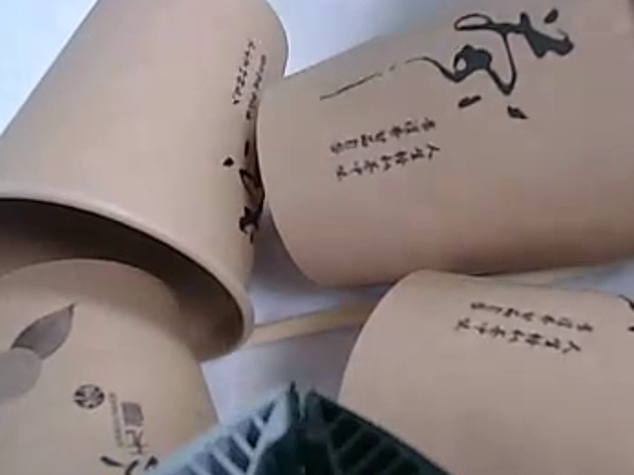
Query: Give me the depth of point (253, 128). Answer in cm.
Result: 18.9 centimeters.
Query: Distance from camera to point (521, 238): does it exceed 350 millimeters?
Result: No.
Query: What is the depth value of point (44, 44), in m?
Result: 0.263 meters.
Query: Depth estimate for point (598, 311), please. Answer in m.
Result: 0.144 meters.
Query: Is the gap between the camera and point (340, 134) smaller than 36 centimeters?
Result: Yes.
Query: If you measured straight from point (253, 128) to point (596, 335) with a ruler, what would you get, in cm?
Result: 9.0 centimeters.
